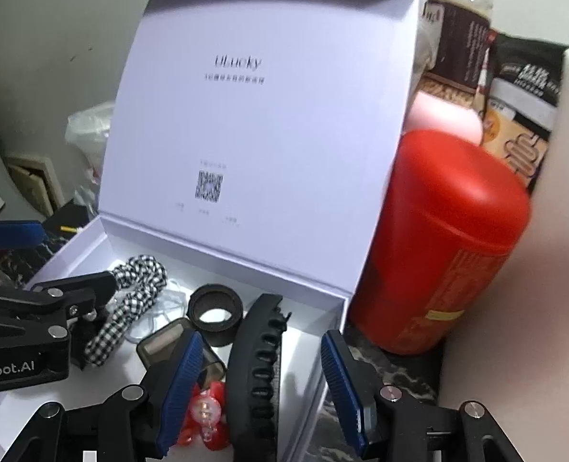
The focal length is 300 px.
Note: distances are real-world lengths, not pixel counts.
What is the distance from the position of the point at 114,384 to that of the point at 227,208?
0.506ft

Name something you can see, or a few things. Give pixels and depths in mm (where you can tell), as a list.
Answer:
- smoky little case [163, 343]: 166 mm
- black-and-white checked hair band [134, 295]
- white gift box [220, 256]: 203 mm
- black ring [215, 314]
- red canister [450, 237]: 139 mm
- jar [455, 27]

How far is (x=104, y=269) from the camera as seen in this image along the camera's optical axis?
24.4 centimetres

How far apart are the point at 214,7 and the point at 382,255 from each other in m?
0.220

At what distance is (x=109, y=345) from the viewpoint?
0.159 m

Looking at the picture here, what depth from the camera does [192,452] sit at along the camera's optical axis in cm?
14.2

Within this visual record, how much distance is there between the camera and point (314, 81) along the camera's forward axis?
0.551 ft

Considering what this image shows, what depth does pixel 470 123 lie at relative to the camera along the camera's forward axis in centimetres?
20.5

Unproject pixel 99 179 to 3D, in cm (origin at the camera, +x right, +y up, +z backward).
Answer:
(-17.6, 5.3, -24.1)

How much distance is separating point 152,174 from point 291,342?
167mm

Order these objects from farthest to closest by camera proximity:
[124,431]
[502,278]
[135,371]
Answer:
[135,371]
[502,278]
[124,431]

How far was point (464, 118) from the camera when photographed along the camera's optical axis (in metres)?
0.204

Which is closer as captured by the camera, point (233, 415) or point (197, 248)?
point (233, 415)

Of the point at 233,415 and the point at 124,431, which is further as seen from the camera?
the point at 233,415

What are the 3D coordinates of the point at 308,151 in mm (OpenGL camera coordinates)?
(15, 49, -176)

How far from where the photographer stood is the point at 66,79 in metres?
0.446

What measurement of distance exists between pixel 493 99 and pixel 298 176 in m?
0.203

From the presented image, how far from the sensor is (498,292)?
6.19 inches
